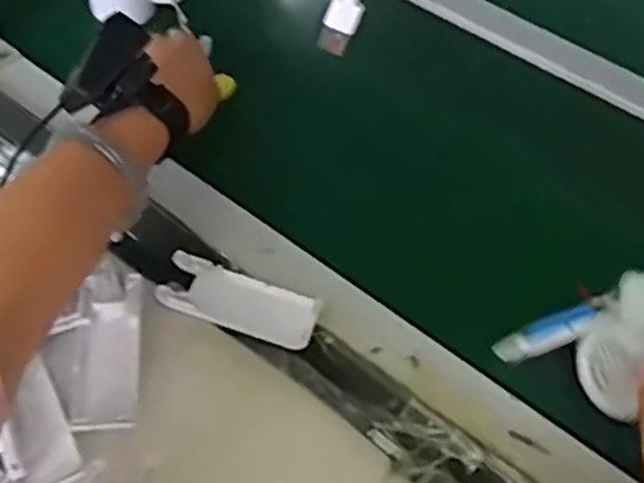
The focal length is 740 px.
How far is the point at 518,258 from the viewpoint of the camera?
0.835 meters

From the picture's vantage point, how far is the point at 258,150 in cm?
72.7

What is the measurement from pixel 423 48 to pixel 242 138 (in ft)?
0.663

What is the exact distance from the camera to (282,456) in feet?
1.425

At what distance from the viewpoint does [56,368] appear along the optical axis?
459 mm

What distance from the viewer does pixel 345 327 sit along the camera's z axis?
1.631 ft

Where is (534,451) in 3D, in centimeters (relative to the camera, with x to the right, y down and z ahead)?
(13.2, 13.0, 46.3)

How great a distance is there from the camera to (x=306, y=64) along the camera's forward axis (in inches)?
28.07

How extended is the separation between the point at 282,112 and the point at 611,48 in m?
0.341

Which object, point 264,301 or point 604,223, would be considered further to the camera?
point 604,223

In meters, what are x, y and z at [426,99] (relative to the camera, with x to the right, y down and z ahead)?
(0.107, -0.145, 0.760)

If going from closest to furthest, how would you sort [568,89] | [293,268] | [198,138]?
[293,268] → [198,138] → [568,89]

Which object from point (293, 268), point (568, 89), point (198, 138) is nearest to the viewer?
point (293, 268)

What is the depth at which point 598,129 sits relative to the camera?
788 mm

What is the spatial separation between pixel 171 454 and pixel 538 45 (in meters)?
0.552

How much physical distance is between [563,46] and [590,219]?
0.633 feet

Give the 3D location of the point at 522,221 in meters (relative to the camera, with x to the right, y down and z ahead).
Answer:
(0.222, -0.022, 0.823)

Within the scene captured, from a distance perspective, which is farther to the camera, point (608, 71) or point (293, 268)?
point (608, 71)

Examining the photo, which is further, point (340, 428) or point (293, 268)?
point (293, 268)

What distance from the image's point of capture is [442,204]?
805 millimetres

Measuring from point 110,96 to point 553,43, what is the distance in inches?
18.85

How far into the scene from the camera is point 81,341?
0.467 meters

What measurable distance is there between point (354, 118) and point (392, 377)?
1.105ft
